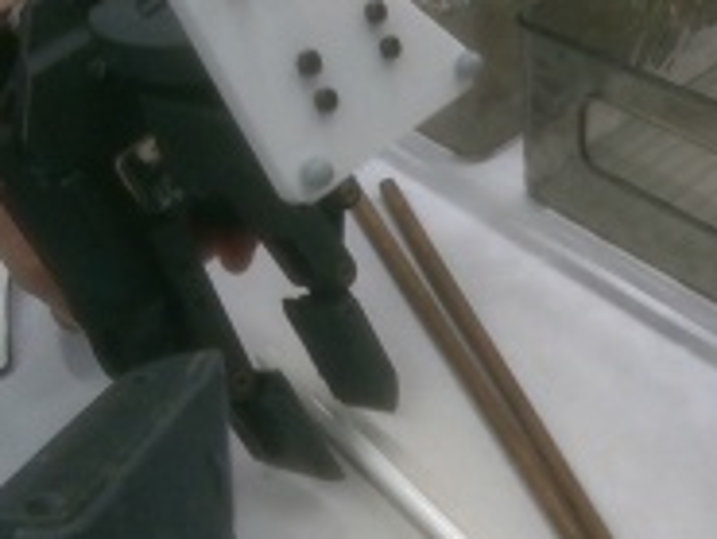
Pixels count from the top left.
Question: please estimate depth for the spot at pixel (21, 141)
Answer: approx. 17.3 centimeters

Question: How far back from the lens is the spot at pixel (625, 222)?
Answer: approx. 30.1 centimeters

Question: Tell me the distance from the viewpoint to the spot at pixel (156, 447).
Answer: approx. 7.9 centimeters

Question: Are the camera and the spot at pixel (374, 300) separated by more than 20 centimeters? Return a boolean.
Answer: true

